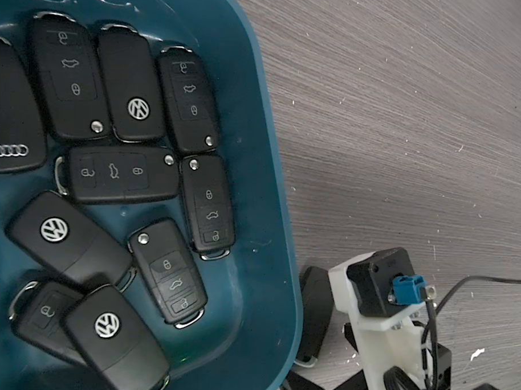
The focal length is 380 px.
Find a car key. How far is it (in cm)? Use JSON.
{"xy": [165, 264], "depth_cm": 24.1}
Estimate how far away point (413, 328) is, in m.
0.226
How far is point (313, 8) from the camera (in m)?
0.353
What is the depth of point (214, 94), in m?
0.270
